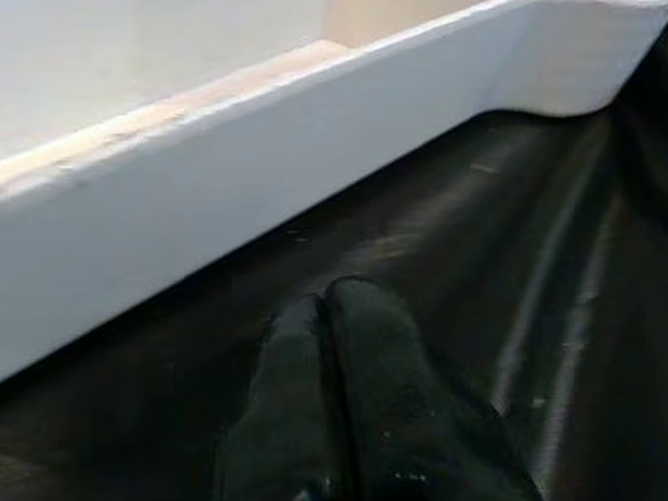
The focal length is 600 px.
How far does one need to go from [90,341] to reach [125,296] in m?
0.015

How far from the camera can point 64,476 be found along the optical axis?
10.9 cm

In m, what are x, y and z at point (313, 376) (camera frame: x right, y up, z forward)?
(-0.002, -0.014, 0.068)

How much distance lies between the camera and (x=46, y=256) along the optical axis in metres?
0.094

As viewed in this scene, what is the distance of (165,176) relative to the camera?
103 millimetres

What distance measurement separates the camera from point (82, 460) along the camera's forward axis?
11.2cm

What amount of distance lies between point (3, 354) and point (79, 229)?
0.028 meters

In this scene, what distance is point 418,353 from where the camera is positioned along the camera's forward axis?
0.070 m

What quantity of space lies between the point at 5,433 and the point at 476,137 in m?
0.174

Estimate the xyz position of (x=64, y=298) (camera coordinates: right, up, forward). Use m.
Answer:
(-0.048, -0.009, 0.104)

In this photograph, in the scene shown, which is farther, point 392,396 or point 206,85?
point 206,85

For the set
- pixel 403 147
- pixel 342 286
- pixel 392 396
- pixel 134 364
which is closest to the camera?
pixel 392 396

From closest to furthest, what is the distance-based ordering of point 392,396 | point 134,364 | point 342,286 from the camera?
point 392,396, point 342,286, point 134,364

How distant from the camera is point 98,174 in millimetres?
91

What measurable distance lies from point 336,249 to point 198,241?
4.6 centimetres

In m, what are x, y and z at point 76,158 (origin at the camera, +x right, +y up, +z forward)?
(-0.039, 0.014, 0.089)

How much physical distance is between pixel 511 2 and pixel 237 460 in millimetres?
162

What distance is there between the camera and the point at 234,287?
144mm

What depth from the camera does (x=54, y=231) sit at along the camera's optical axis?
9.1 centimetres

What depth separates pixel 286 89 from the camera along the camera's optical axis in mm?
114

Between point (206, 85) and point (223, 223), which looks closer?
point (223, 223)

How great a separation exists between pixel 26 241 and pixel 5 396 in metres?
0.041

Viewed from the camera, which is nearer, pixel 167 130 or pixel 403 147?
pixel 167 130
